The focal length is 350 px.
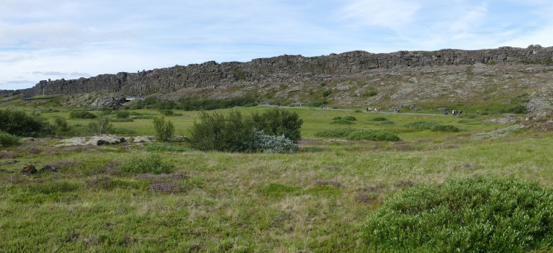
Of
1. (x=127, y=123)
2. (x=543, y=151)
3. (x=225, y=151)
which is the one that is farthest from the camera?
(x=127, y=123)

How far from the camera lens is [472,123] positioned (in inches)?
2345

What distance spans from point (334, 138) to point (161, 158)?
29477 mm

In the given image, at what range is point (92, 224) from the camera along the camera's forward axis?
367 inches

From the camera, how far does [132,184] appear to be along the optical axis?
14.4m

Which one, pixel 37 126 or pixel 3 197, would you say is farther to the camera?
pixel 37 126

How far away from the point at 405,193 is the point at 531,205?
2.91 meters

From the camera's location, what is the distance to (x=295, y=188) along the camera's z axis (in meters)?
14.0

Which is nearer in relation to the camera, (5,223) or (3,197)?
(5,223)

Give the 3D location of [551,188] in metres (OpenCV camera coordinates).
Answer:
(7.21, 1.63, 9.01)

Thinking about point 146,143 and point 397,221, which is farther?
point 146,143

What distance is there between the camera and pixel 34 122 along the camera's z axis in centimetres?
4658

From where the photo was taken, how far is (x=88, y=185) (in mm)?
14207

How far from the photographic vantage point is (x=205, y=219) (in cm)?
1013

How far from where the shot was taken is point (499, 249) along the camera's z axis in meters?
7.06

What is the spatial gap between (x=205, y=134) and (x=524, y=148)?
24.7 meters

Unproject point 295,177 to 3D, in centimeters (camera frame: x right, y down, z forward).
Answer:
(89, 236, 1606)

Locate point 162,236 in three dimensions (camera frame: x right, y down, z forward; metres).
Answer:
(-2.88, 2.78, 8.84)

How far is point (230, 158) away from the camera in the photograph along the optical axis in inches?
862

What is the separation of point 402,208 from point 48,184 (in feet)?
42.1

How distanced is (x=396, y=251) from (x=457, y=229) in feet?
4.56

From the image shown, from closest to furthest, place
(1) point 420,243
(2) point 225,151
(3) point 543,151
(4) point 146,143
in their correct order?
(1) point 420,243
(3) point 543,151
(2) point 225,151
(4) point 146,143

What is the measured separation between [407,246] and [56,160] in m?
20.4
